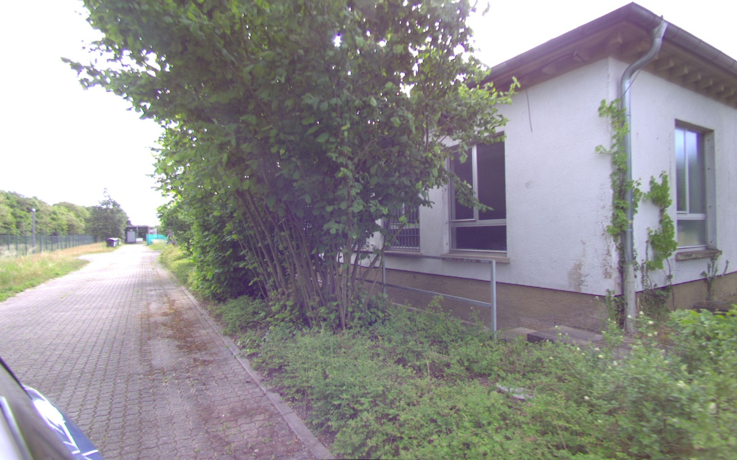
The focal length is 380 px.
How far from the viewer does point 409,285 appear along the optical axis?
31.0 ft

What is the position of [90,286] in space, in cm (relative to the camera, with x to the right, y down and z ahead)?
(-890, 185, 1252)

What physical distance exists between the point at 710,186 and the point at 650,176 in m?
2.86

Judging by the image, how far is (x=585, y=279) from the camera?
18.6 ft

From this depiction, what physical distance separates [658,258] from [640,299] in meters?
1.05

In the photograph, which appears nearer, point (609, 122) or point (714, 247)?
point (609, 122)

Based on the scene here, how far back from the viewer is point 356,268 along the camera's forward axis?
526cm

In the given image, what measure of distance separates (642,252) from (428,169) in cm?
353

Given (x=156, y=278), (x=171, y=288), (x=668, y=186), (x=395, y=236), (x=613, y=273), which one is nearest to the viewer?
(x=395, y=236)

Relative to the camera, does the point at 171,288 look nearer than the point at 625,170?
No

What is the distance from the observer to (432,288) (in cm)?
876

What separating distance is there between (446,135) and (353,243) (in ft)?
5.83

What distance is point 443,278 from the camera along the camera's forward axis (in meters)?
8.41

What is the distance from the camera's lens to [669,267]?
6.02 metres

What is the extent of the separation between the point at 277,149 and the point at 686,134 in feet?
23.5

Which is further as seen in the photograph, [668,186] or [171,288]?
[171,288]

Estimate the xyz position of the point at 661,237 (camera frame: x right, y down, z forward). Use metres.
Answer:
(4.53, 0.12, 5.81)

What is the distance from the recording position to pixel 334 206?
3862mm

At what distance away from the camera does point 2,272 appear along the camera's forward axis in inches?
554

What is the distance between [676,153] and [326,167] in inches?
230

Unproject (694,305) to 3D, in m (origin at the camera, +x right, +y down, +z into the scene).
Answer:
(5.65, 1.27, 6.53)

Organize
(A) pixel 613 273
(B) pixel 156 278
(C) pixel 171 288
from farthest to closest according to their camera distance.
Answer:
(B) pixel 156 278, (C) pixel 171 288, (A) pixel 613 273

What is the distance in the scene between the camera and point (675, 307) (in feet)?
19.0
